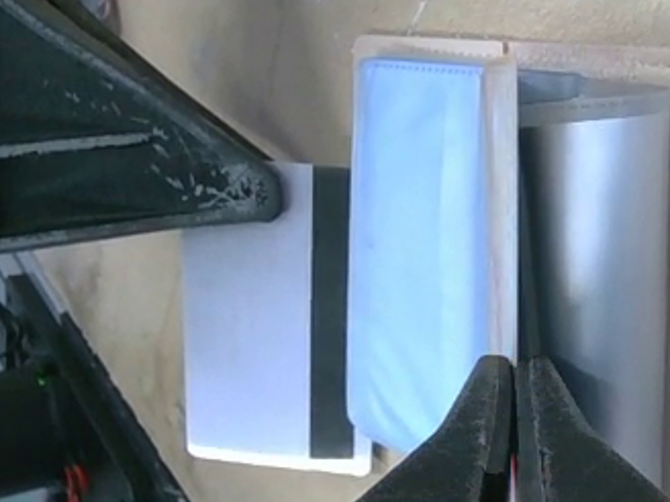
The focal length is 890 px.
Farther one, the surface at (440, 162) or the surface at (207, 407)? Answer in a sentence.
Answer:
That's the surface at (207, 407).
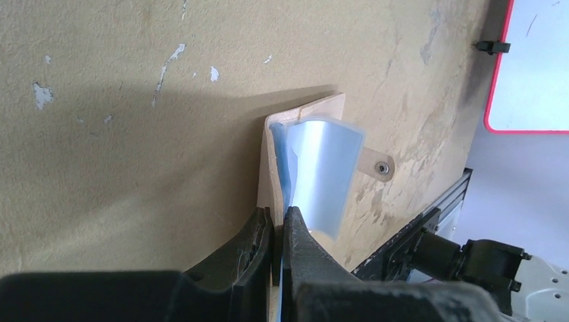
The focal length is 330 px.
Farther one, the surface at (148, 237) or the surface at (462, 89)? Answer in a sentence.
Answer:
That's the surface at (462, 89).
